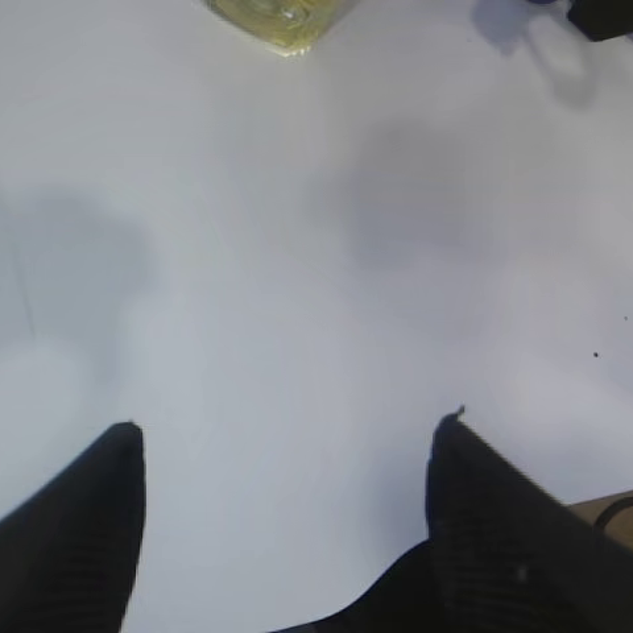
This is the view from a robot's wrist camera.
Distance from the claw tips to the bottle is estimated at 22.6 centimeters.
